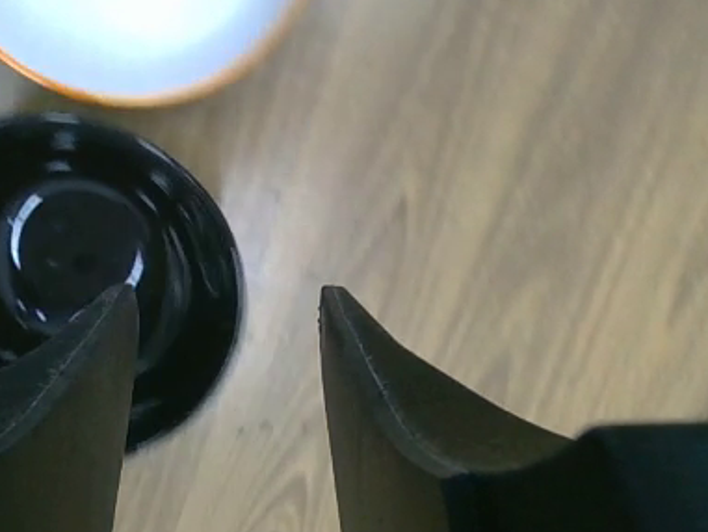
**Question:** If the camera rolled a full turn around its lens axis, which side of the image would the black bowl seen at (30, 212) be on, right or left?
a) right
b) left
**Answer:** b

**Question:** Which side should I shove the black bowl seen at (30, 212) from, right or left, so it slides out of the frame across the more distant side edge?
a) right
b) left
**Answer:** b

